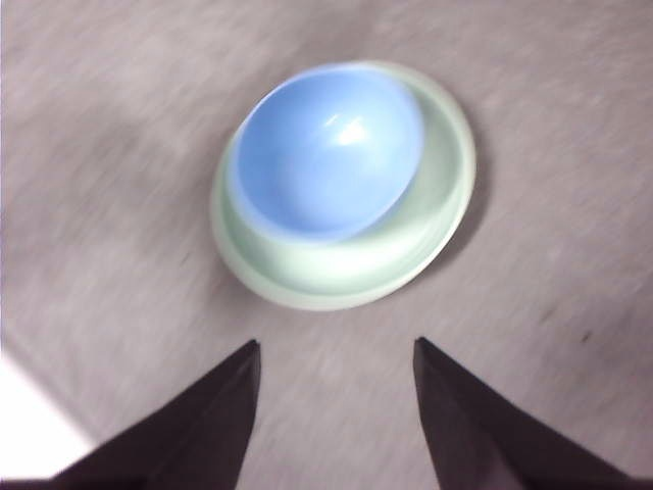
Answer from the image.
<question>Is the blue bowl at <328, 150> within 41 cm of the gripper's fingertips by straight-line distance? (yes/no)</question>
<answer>Yes.</answer>
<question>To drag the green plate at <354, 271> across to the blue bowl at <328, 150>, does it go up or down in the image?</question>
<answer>Up.</answer>
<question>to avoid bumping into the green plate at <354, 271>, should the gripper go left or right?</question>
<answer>Left.</answer>
